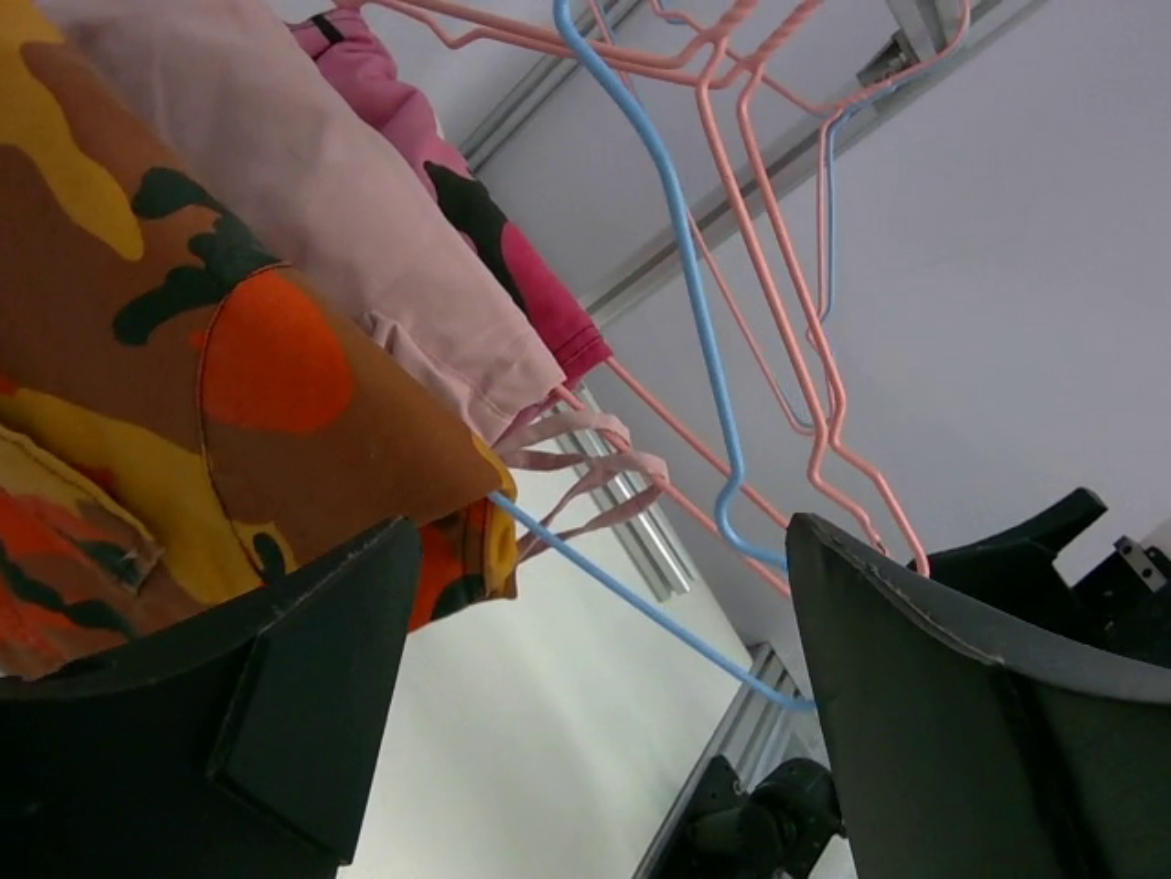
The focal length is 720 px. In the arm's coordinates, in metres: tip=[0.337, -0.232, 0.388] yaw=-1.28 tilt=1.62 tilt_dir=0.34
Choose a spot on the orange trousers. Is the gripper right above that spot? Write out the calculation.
Orange trousers: pixel (220, 385)
Spot straight below the gripper: (80, 858)
Offset right in the image ≈ -0.067 m, ignoring height (the point only appears right of the landing spot because of the viewpoint)
Offset up in the image ≈ 0.085 m
Image right, in the arm's axes = (cos(yaw), sin(yaw)) = (cos(-1.28), sin(-1.28)) = (0.287, -0.958)
Image up, in the arm's axes = (-sin(yaw), cos(yaw)) = (0.958, 0.287)
Move = offset right × image right + offset up × image up = -0.067 × (0.287, -0.958) + 0.085 × (0.958, 0.287) = (0.062, 0.089) m
New position = tip + move = (0.337, -0.232) + (0.062, 0.089) = (0.399, -0.143) m
Length of the move = √(0.062² + 0.089²) = 0.108 m
Lined up (within 0.02 m)? 0.108 ≥ 0.02, so no
